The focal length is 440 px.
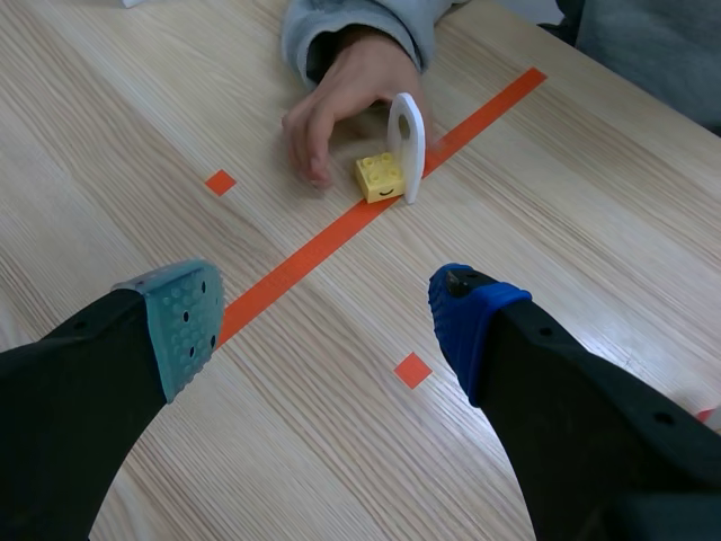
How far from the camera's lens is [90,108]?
39.3 cm

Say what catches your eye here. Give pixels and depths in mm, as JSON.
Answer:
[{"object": "card", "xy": [408, 140], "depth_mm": 332}]

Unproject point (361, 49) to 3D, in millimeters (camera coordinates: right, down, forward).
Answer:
(-5, -181, 361)

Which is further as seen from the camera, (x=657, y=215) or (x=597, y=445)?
(x=657, y=215)

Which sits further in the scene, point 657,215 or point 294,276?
point 657,215

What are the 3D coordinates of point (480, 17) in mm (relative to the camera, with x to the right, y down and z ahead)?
(128, -283, 492)

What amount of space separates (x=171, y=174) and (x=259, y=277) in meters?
0.125

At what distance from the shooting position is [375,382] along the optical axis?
0.305 m

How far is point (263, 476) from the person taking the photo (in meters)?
0.275

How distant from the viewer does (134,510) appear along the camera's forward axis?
0.857 ft

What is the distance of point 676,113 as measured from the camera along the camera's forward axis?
1.456 feet

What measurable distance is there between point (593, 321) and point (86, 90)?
485 millimetres

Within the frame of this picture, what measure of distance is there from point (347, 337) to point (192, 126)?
239mm

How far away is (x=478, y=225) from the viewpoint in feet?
1.208

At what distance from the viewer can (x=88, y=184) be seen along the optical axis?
35.9 centimetres

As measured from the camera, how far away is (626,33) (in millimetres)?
461

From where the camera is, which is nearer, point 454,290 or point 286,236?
point 454,290

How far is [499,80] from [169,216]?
34.4cm
